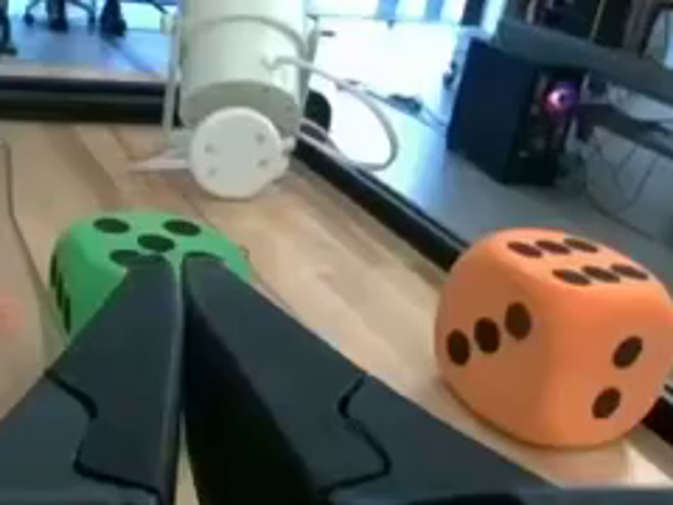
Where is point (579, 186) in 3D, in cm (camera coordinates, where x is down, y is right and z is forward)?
(-27.8, 94.3, 402.4)

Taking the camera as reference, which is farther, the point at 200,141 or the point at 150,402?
the point at 200,141

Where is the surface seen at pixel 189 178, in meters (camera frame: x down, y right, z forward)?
(-0.056, -0.113, 0.699)

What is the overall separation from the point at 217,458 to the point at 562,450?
40.7cm

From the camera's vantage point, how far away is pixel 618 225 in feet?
12.40

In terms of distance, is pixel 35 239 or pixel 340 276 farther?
pixel 340 276

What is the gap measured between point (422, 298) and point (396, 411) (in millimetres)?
522

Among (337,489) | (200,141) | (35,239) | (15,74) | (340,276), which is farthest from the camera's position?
(15,74)

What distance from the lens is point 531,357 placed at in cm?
44.8

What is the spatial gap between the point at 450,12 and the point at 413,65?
54.1cm

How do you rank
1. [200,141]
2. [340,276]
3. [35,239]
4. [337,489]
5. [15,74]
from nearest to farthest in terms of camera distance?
[337,489]
[35,239]
[340,276]
[200,141]
[15,74]

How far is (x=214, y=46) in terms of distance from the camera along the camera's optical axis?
0.67m

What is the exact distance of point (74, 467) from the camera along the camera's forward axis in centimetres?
6.0

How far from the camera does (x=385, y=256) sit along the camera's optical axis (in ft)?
2.10

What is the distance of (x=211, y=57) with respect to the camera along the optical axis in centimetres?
66.4

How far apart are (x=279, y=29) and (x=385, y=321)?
249mm

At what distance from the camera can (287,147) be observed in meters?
0.68

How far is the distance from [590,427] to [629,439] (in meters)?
0.04

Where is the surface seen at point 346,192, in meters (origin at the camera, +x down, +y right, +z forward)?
(-0.047, 0.005, 0.737)

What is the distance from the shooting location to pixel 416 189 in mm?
3706

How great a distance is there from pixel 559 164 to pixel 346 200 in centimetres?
341.6

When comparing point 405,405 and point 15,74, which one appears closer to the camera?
point 405,405

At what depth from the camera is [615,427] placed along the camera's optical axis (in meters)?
0.48
